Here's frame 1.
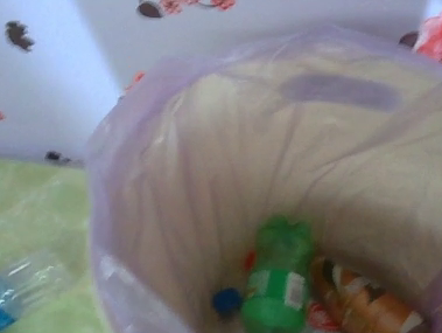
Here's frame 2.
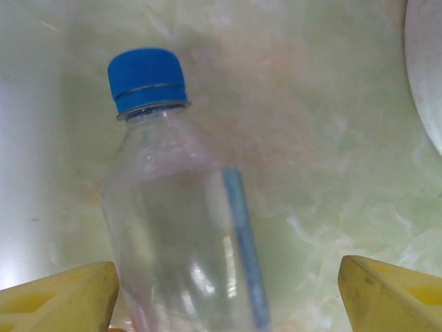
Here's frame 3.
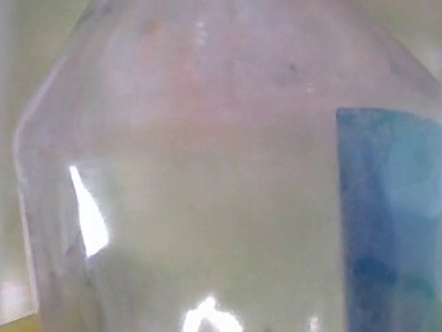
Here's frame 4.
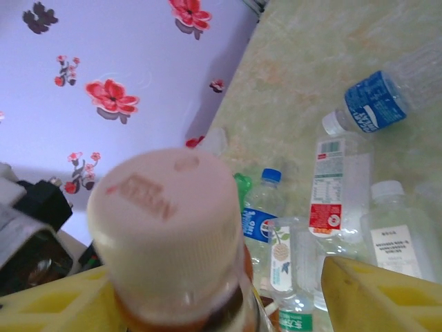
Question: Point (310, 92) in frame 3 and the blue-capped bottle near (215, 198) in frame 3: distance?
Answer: ~1.7 centimetres.

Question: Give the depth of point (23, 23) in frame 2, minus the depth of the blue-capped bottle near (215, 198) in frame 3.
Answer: 6.8 centimetres.

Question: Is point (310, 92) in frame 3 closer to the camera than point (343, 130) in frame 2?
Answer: Yes.

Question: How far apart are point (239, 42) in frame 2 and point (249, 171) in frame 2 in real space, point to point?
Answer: ~7.0 centimetres.

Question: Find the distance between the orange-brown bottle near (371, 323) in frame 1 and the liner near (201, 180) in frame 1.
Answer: ~20.7 centimetres.

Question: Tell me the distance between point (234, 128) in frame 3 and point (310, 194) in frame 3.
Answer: ~1.2 centimetres.

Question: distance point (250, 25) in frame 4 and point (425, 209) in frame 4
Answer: ~62.7 centimetres.

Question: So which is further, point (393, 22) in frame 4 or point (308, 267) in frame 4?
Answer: Point (393, 22) in frame 4.

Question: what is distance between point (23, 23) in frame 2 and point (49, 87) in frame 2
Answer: ~3.1 centimetres.

